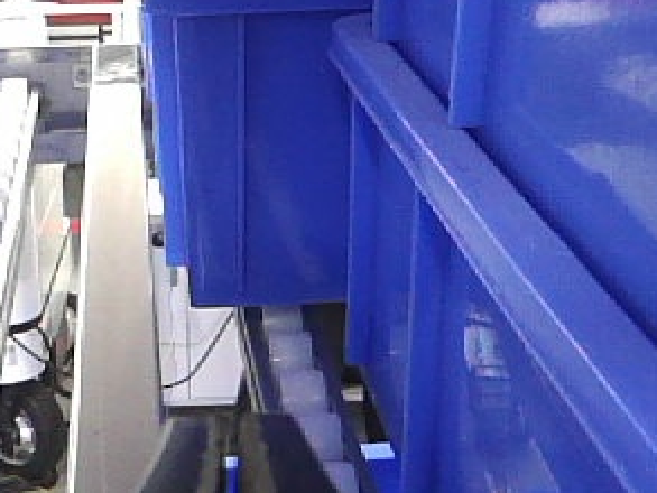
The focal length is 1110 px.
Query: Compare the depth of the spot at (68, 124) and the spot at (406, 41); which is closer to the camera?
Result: the spot at (406, 41)
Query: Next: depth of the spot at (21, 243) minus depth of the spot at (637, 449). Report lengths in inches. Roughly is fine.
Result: around 20in
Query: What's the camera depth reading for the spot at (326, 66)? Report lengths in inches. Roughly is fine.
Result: around 20in
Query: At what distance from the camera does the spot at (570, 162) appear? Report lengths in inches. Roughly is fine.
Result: around 12in
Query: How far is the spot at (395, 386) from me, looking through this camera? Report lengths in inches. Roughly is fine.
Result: around 19in
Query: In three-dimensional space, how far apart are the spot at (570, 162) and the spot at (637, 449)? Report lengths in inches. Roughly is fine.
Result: around 4in
